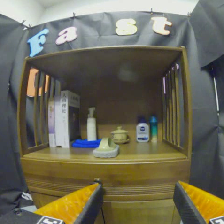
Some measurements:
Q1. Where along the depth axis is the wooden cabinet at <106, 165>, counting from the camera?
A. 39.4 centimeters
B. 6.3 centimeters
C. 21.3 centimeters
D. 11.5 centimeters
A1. A

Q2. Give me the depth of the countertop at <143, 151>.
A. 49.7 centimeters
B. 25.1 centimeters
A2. A

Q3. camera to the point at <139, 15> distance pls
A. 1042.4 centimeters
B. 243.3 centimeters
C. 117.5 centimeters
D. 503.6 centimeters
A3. C

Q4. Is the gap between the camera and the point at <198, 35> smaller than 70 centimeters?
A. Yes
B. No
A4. B

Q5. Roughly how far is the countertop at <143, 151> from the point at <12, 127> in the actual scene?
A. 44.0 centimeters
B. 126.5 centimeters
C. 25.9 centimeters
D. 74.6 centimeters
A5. B

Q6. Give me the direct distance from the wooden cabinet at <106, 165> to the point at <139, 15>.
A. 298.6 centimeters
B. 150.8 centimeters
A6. B

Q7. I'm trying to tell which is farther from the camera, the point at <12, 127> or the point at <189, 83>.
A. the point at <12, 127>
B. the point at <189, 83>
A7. A

